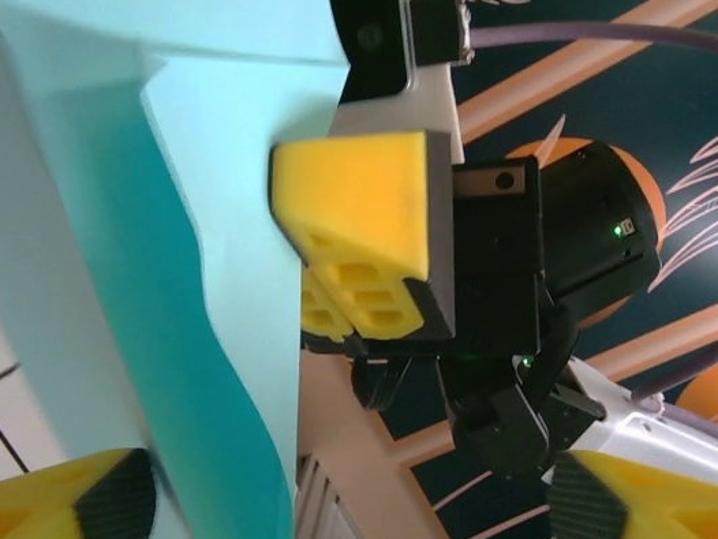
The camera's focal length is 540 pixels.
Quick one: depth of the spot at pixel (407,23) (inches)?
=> Maybe 7.0 in.
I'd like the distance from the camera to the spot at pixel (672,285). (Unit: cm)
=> Its depth is about 63.0 cm.
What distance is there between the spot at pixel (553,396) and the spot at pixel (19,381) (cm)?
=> Close to 34.7 cm.
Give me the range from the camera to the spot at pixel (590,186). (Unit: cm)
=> 23.4 cm, roughly.
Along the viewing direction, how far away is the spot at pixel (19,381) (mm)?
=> Its depth is about 366 mm.
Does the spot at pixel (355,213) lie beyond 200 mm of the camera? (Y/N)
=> N
